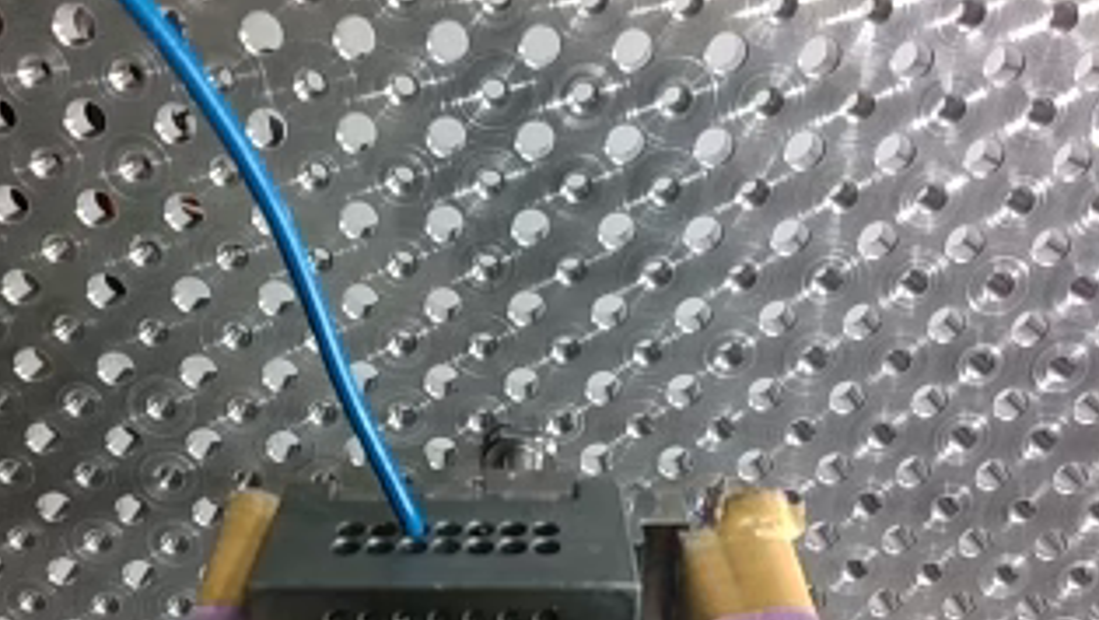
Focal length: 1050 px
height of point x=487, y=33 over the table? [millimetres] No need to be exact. Approx. 0 millimeters
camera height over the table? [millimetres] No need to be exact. Approx. 236 millimeters
